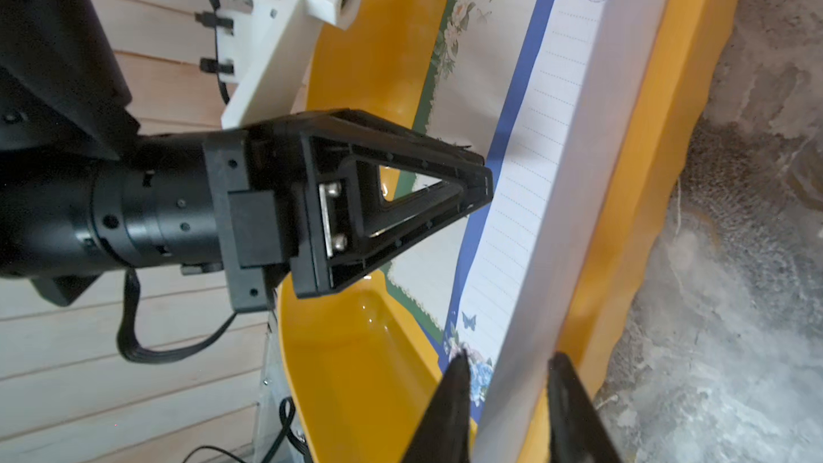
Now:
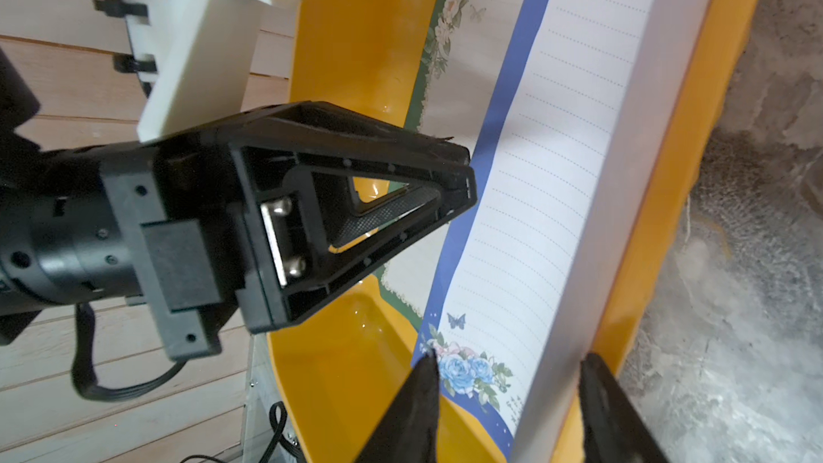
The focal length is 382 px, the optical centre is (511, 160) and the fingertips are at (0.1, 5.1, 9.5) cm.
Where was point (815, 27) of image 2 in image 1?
[799, 19]
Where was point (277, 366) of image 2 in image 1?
[287, 360]
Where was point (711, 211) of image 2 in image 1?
[700, 202]
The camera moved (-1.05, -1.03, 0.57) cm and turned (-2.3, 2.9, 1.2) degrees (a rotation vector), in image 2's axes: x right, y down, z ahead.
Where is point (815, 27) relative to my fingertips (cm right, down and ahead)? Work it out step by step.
In image 1: (799, 19)
Lens distortion: small
Without the rotation = (799, 19) rotated by (2.3, -2.9, -1.2) degrees = (771, 1)
Parallax in x = 771 - 815 = -44 px
Pixels from centre = 771 - 511 = 260 px
Depth = (focal length * move right - pixels from centre * move ahead) / parallax = (382 * (-1.05) - 260 * 0.57) / (-44) = (-401.1 - 148.2) / (-44) = -549.3 / (-44) = 12.5 cm
Right of the camera ~ 10.0 cm
Down from the camera ~ -4.1 cm
Offset = (right, down, depth) - fingertips = (10.0, -4.1, 12.5) - (0.1, 5.1, 9.5) = (9.9, -9.2, 3.0) cm
Would the fingertips close on that exact spot? no
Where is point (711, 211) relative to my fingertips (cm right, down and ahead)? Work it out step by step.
In image 1: (700, 202)
Lens distortion: small
Without the rotation = (700, 202) rotated by (2.3, -2.9, -1.2) degrees = (677, 182)
Parallax in x = 677 - 711 = -34 px
Pixels from centre = 677 - 511 = 166 px
Depth = (focal length * move right - pixels from centre * move ahead) / parallax = (382 * (-1.05) - 166 * 0.57) / (-34) = (-401.1 - 94.62) / (-34) = -495.72 / (-34) = 14.6 cm
Right of the camera ~ 7.7 cm
Down from the camera ~ 1.8 cm
Offset = (right, down, depth) - fingertips = (7.7, 1.8, 14.6) - (0.1, 5.1, 9.5) = (7.6, -3.3, 5.1) cm
Would the fingertips close on that exact spot? no
